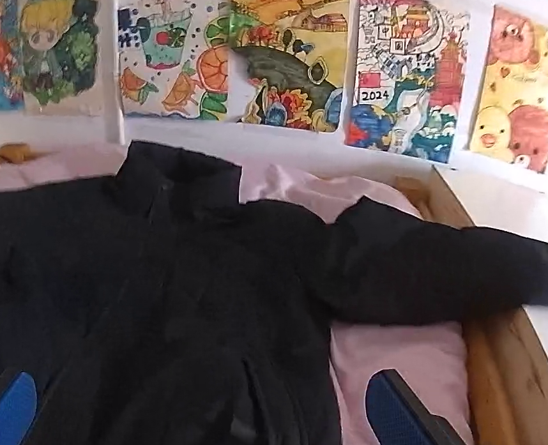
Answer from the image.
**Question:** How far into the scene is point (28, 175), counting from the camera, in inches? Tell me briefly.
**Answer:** 29.4 in or so.

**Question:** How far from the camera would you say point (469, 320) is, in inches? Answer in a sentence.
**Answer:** It's roughly 20.6 in from the lens.

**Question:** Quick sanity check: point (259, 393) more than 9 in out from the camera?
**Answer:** Yes

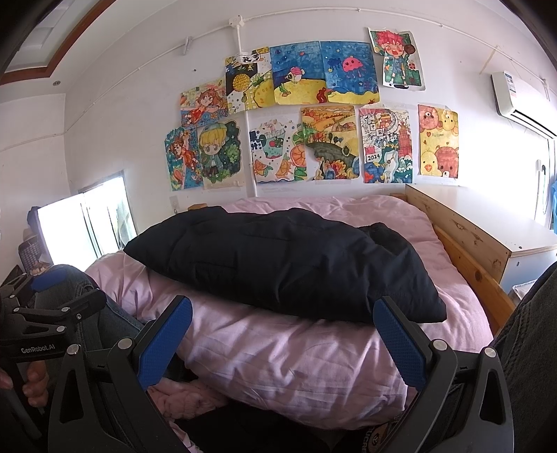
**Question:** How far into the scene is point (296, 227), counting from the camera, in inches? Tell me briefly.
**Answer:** 13.3 in or so.

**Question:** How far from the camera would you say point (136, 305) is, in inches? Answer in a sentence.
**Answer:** It's roughly 13.3 in from the lens.

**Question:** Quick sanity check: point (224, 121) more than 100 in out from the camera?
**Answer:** No

